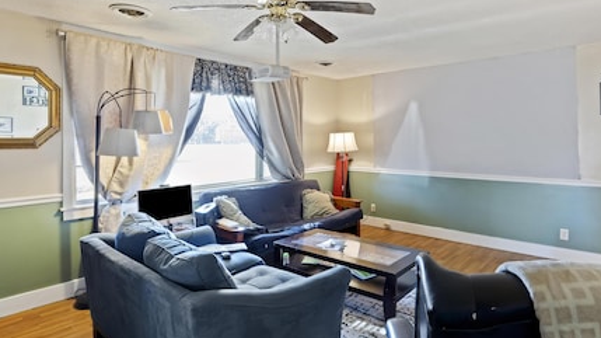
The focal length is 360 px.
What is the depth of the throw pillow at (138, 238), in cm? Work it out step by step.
Edge pixels: (152, 217), (123, 254)
Real size ≈ 26.0 cm
Size in the image = √((152 - 123)² + (254 - 217)²) = 47 px
Distance = focal length × real size / size in the image = 360 × 26.0 / 47 = 199.1 cm
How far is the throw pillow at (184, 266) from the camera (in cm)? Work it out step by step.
Edge pixels: (144, 247), (236, 286)
Real size ≈ 42.7 cm
Size in the image = √((236 - 144)² + (286 - 247)²) = 100 px
Distance = focal length × real size / size in the image = 360 × 42.7 / 100 = 153.7 cm
